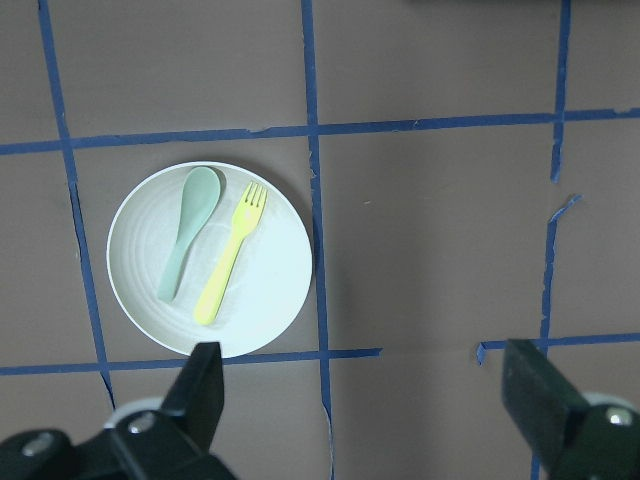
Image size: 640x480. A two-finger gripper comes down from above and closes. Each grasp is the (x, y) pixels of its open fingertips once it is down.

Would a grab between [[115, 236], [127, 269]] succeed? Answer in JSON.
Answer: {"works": false, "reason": "too_narrow"}

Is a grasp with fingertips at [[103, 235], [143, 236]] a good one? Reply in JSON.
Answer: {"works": true}

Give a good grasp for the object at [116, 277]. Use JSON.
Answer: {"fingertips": [[102, 254], [141, 256]]}

